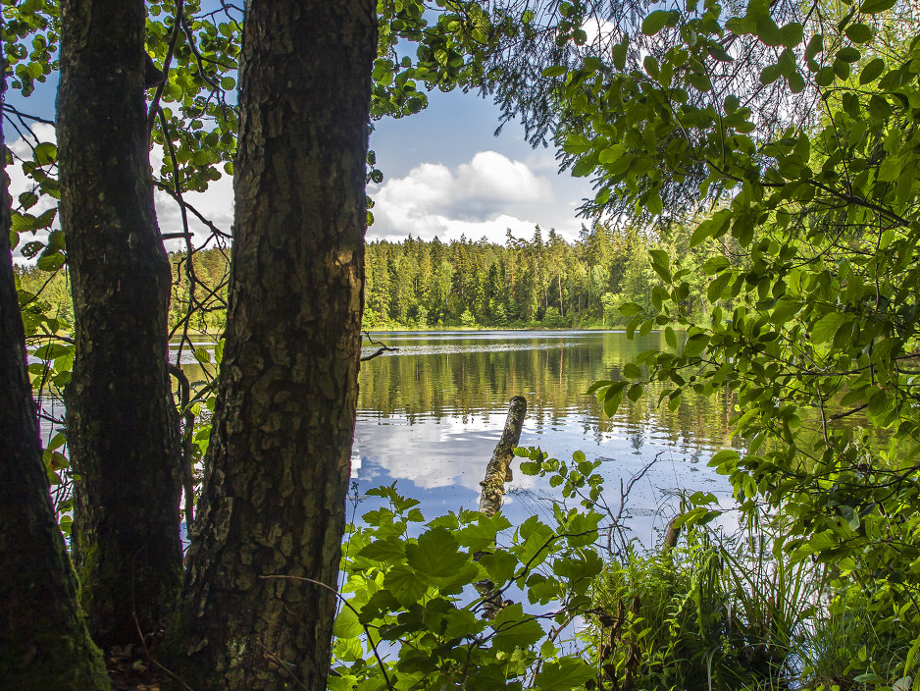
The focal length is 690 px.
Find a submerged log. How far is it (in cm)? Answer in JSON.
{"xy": [495, 492], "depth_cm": 370.5}
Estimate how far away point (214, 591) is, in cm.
163.7
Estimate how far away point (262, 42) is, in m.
1.669
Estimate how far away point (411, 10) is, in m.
2.508
